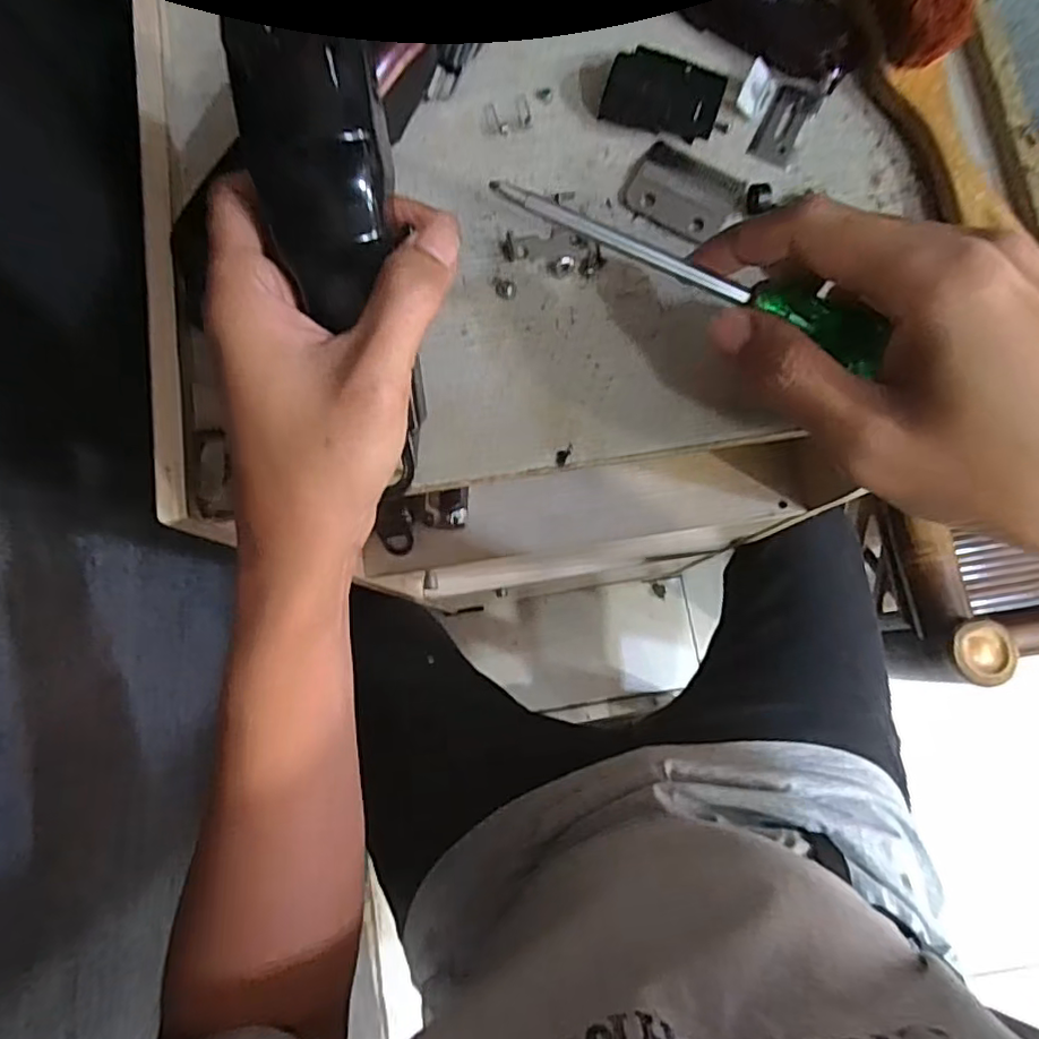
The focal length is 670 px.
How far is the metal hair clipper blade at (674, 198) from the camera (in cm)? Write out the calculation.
Opposite edges: (634, 164), (741, 219)
Physical span ≈ 5.4 cm
Span in the image = √((741 − 634)² + (219 − 164)²) = 120 px
Distance = focal length × physical span / span in the image = 670 × 5.4 / 120 = 30.2 cm
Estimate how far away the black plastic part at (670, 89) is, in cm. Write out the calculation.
Opposite edges: (606, 78), (718, 112)
Physical span ≈ 5.3 cm
Span in the image = √((718 − 606)² + (112 − 78)²) = 117 px
Distance = focal length × physical span / span in the image = 670 × 5.3 / 117 = 30.4 cm
